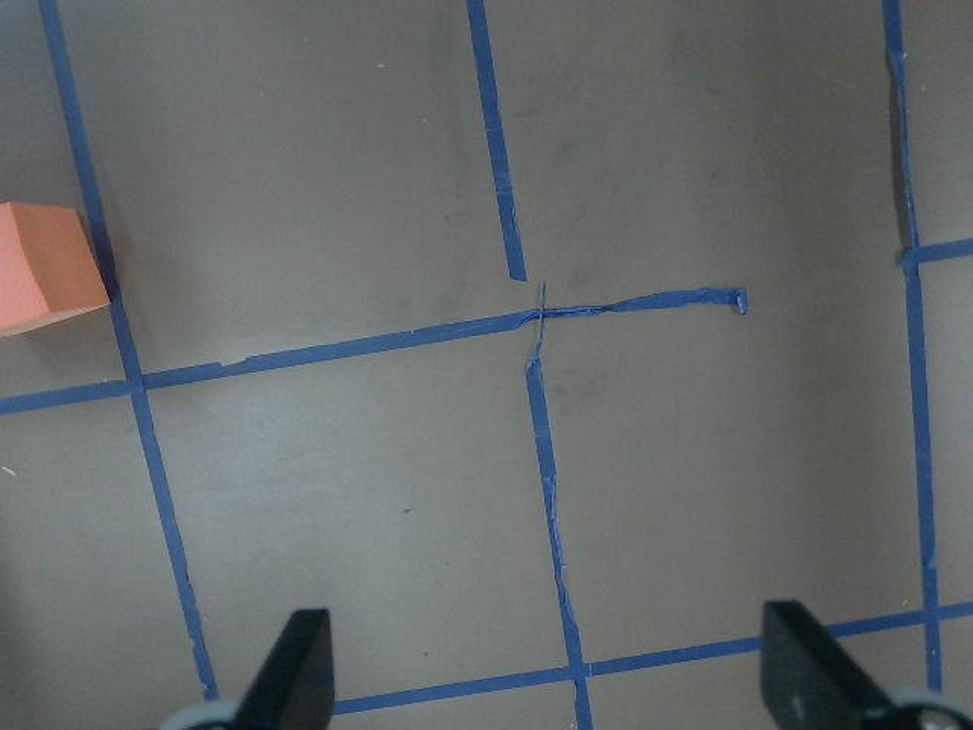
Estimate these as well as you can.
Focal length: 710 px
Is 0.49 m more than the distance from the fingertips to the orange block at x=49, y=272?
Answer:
Yes
